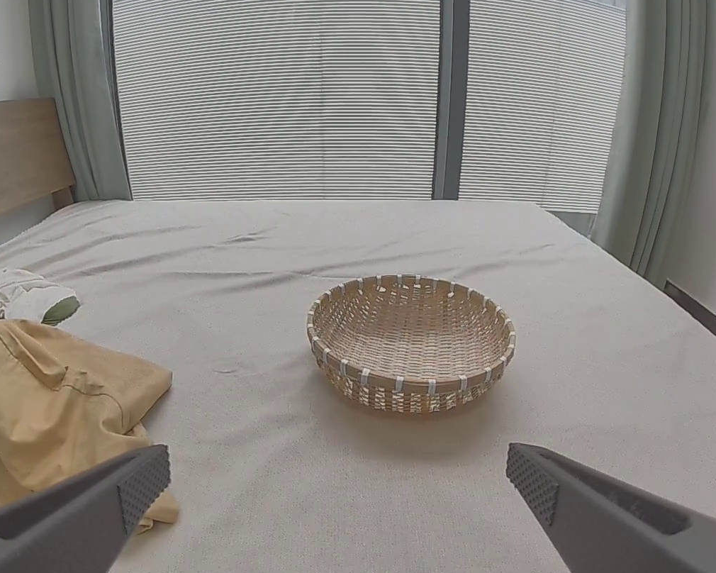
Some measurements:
pixel (631, 432) camera distance (cm)	38.4
pixel (429, 122) camera distance (cm)	139.7
pixel (370, 76) camera distance (cm)	131.1
